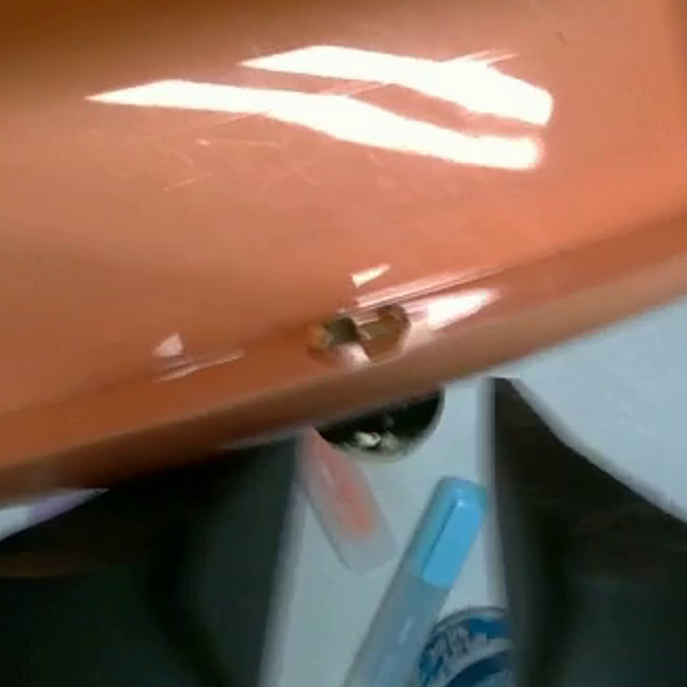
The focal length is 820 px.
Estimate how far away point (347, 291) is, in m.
0.153
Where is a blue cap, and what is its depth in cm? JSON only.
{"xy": [452, 520], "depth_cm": 35.4}
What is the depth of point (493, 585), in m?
0.097
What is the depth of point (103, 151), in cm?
14.3
